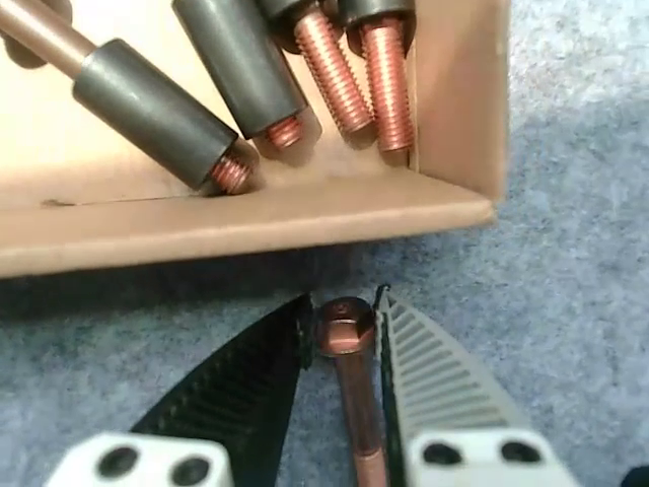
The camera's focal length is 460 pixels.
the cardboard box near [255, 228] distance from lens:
7.8 centimeters
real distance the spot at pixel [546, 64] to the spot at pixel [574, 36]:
1.2 centimeters
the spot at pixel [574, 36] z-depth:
13.3 centimeters
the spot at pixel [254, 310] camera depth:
13.4 centimeters
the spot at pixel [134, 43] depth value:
11.7 centimeters
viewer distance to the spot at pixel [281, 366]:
10.8 centimeters
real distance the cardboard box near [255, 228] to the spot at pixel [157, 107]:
4.5 centimeters
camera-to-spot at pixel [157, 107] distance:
10.3 centimeters
